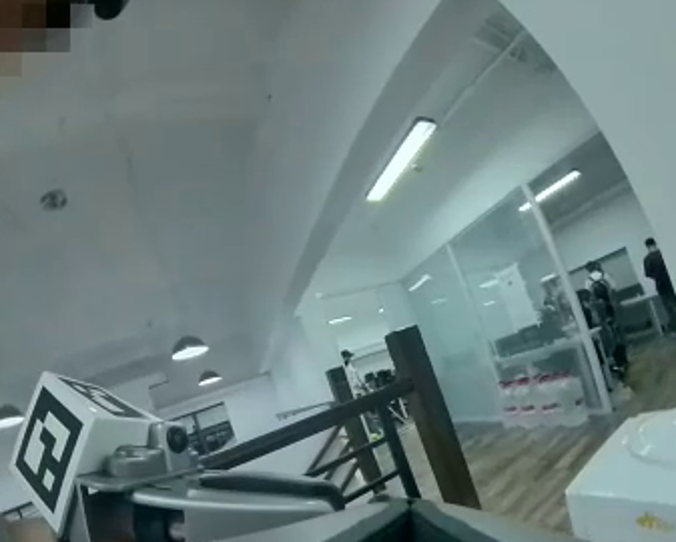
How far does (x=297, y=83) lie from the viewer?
6.684ft

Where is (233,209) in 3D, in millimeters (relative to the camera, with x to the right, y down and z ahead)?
(-1243, -747, 3760)

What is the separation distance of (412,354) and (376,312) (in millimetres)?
2867

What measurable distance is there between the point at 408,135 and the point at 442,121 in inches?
18.97

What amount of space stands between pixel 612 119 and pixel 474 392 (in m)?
3.606

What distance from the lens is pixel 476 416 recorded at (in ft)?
10.862

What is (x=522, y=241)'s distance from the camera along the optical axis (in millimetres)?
2785

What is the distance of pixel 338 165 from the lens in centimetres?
167.2

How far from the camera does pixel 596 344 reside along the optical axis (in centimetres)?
229.4

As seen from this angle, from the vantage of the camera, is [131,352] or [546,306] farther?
[131,352]

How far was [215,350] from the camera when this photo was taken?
5545mm

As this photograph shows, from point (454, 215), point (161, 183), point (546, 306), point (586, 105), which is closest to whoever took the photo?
point (586, 105)

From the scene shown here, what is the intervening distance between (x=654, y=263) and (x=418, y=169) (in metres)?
3.511

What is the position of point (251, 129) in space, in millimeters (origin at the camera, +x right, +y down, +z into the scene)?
(-815, -1314, 2871)

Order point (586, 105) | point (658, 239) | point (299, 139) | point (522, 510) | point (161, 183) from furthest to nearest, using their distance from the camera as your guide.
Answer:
point (161, 183)
point (299, 139)
point (522, 510)
point (586, 105)
point (658, 239)

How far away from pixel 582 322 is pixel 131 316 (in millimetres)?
5844

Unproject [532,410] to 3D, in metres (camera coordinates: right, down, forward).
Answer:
(1.901, 1.318, 2.340)

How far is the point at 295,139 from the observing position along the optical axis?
2.188 m

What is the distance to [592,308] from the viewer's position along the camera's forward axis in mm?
2690

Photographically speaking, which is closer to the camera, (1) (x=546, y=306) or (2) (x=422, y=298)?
(1) (x=546, y=306)

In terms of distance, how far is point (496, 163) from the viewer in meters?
2.909

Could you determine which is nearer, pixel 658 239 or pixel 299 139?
pixel 658 239

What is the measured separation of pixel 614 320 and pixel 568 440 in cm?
217.2
